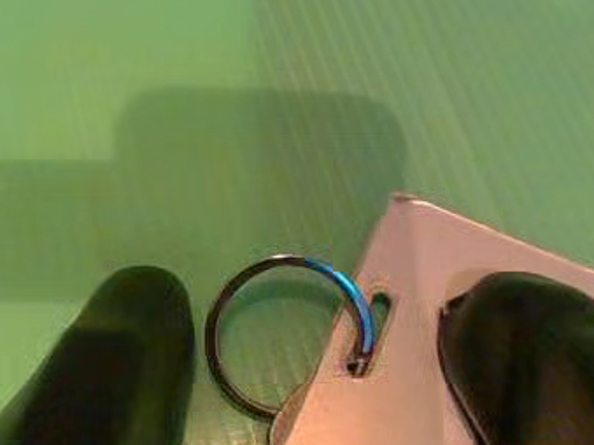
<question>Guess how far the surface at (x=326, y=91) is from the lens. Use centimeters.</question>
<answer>Maybe 13.5 centimeters.</answer>
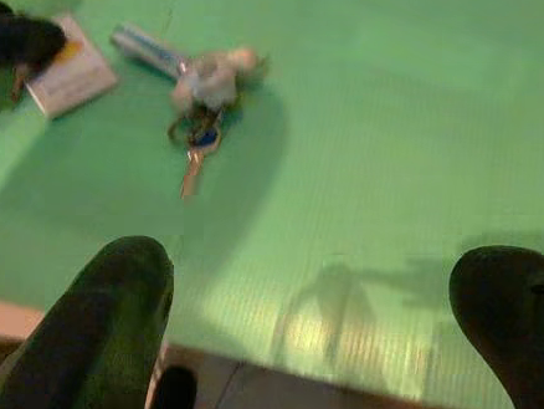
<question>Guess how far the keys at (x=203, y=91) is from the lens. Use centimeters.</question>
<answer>Maybe 27.3 centimeters.</answer>
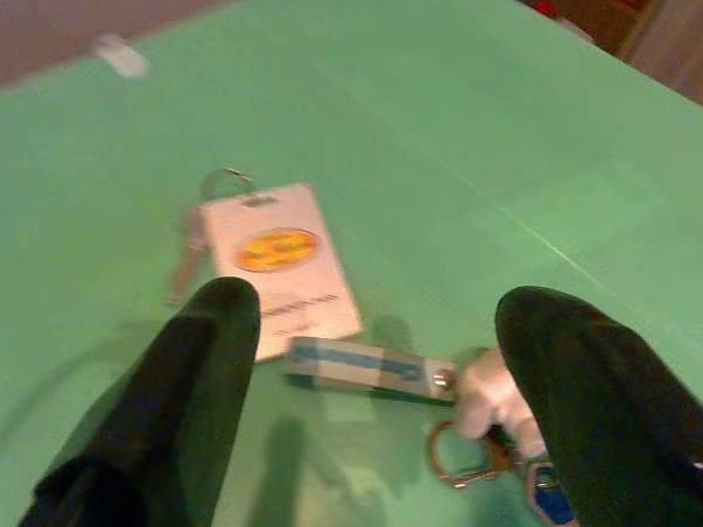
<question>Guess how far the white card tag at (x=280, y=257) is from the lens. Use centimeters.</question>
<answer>Maybe 20.4 centimeters.</answer>
